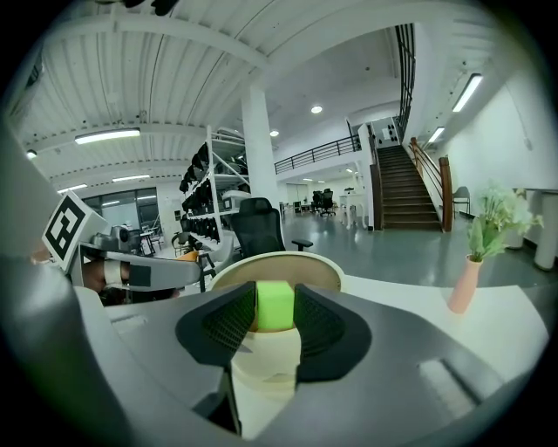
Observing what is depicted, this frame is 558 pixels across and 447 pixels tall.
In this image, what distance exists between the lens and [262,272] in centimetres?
23.8

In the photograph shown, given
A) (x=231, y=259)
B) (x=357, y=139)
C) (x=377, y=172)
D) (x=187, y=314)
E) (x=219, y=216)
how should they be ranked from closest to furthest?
(x=187, y=314) → (x=231, y=259) → (x=219, y=216) → (x=377, y=172) → (x=357, y=139)

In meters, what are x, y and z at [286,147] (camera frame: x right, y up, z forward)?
(0.475, 3.828, 6.465)

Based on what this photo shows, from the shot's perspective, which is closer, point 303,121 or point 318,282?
point 318,282

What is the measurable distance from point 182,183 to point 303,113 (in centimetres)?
534.2

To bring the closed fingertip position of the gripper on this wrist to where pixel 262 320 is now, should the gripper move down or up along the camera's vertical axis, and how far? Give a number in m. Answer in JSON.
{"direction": "down", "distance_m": 0.037}

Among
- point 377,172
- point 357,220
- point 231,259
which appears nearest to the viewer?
point 231,259

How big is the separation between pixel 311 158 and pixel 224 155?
17.017 feet

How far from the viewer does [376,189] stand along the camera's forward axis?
2.07 meters

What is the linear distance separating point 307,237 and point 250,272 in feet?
8.39

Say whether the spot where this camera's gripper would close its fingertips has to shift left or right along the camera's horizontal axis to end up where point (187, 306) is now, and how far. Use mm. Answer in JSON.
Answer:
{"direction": "left", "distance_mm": 40}

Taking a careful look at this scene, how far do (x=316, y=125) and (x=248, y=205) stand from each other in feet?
20.61

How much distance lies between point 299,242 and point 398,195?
289.8 centimetres

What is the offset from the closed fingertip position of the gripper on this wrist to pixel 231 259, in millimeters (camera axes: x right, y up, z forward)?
(-368, -277, 911)

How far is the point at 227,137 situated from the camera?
1.37m

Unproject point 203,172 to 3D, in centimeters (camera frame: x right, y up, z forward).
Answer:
(-99.0, 62.9, 157.9)

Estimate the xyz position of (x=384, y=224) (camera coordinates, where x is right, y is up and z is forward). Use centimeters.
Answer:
(211.4, -10.8, 217.1)

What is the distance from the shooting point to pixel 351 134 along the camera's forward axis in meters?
4.70

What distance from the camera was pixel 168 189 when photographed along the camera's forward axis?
4.02 m

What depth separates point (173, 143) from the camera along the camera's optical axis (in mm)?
2425

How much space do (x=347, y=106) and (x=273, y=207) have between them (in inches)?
229.37

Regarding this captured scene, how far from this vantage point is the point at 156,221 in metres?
3.71

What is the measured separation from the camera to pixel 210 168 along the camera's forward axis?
1232 millimetres

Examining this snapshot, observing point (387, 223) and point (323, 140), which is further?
point (323, 140)

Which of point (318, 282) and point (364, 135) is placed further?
point (364, 135)

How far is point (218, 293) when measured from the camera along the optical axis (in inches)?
3.04

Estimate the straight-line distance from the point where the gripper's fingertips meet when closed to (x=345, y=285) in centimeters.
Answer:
8.2
